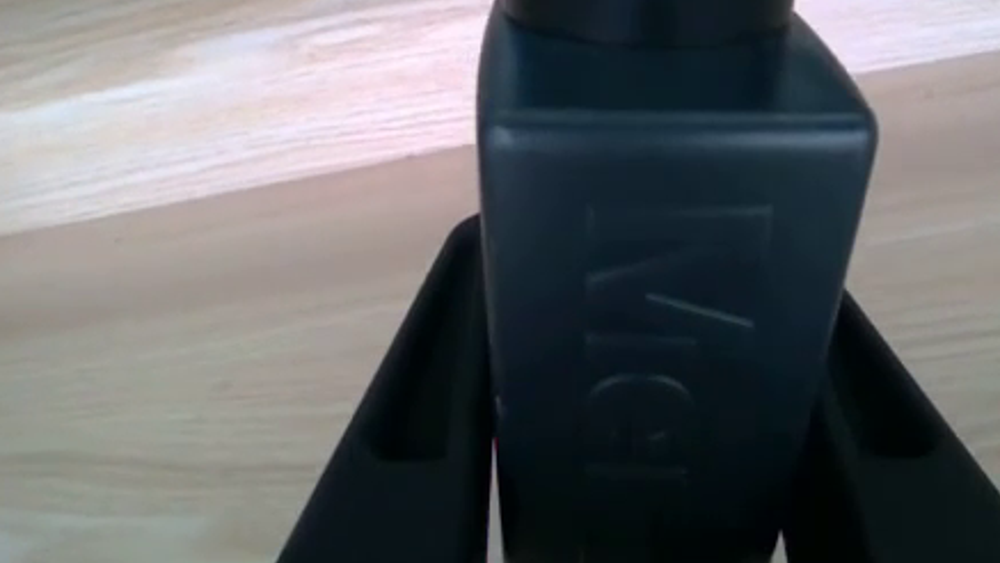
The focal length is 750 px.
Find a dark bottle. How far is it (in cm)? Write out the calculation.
Pixel: (676, 136)
Endpoints: (486, 244), (850, 244)
Apparent size = 850 - 486 = 364 px
Actual size ≈ 3.3 cm
Distance = focal length * actual size / apparent size = 750 * 3.3 / 364 = 6.8 cm
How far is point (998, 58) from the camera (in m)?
0.38
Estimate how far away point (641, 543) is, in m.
0.09
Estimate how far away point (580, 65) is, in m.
0.07
